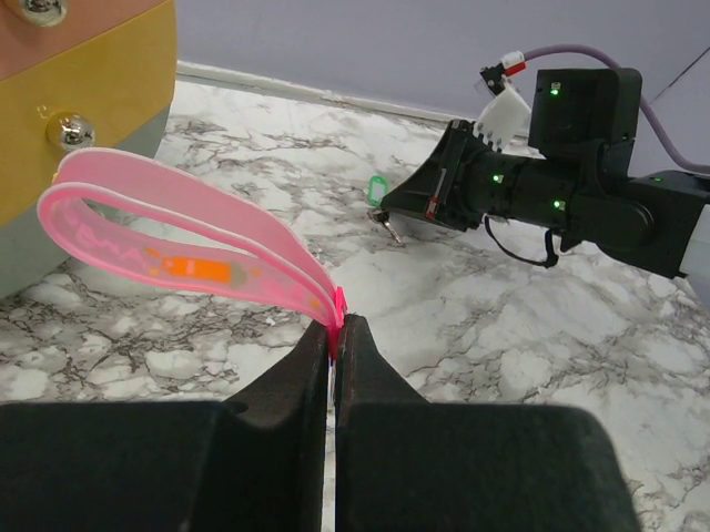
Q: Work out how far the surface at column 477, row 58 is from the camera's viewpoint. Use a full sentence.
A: In camera coordinates, the surface at column 477, row 58 has a depth of 23.8 in.
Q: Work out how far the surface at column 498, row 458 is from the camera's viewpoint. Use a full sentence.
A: In camera coordinates, the surface at column 498, row 458 has a depth of 1.2 in.
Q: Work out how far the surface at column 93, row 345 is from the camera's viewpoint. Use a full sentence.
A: In camera coordinates, the surface at column 93, row 345 has a depth of 12.4 in.
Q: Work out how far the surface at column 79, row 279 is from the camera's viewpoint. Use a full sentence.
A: In camera coordinates, the surface at column 79, row 279 has a depth of 13.2 in.
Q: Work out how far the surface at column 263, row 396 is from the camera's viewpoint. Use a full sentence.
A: In camera coordinates, the surface at column 263, row 396 has a depth of 3.1 in.
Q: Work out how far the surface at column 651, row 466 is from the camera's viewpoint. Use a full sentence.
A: In camera coordinates, the surface at column 651, row 466 has a depth of 17.4 in.
